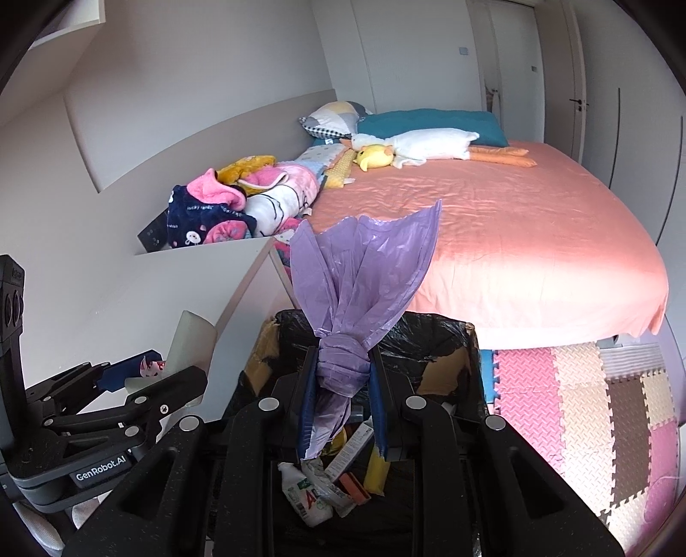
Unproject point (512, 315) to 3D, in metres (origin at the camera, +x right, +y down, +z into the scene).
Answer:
(0.562, 0.089, 0.747)

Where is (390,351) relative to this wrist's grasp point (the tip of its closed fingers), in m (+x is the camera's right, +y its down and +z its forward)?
(0.071, 0.060, 0.266)

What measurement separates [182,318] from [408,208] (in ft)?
3.080

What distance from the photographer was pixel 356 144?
1434mm

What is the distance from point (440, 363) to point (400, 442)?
0.361 metres

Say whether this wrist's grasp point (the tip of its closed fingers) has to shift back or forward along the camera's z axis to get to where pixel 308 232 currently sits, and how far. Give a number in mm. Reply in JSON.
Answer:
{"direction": "forward", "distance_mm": 27}

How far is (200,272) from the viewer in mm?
398

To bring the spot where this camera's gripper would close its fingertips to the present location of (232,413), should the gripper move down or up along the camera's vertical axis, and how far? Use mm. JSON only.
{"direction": "down", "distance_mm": 138}

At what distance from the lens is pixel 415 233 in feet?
0.469

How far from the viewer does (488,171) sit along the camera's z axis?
109.3cm

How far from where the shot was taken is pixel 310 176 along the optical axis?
3.306ft

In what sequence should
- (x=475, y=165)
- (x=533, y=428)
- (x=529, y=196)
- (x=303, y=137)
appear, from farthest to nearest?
1. (x=303, y=137)
2. (x=475, y=165)
3. (x=529, y=196)
4. (x=533, y=428)

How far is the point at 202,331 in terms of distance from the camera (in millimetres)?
145

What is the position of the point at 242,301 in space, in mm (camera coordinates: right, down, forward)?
(-145, 19, 357)

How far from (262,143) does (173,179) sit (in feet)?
2.034

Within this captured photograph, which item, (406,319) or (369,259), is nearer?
(369,259)

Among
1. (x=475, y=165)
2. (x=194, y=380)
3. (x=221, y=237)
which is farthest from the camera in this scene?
(x=475, y=165)

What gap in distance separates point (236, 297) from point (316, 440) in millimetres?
279

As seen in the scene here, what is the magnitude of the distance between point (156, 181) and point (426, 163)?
50.16 inches

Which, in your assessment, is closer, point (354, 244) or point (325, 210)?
point (354, 244)

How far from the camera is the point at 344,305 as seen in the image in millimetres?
127

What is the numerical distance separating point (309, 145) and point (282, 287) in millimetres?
1593

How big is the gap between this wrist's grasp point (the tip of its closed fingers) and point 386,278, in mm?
48

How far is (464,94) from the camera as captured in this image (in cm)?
195.9

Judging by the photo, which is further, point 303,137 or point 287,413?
point 303,137

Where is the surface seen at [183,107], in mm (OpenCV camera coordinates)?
(-572, -646, 638)

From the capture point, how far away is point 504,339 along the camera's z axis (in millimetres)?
824
